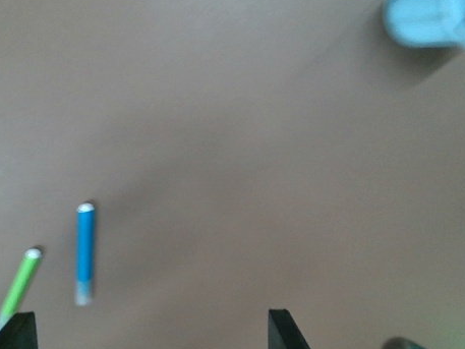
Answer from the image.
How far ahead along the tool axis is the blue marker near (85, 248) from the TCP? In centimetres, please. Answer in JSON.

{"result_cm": 29.4}

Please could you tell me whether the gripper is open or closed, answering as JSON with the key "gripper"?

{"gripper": "open"}

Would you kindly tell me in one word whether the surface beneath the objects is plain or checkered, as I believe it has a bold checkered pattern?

Plain

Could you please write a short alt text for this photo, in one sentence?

A wrist camera's view of a plain brownish-grey surface with a few colourful objects near its edges.

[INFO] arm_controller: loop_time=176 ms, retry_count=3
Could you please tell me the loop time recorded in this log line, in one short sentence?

The recorded loop time is 176 ms.

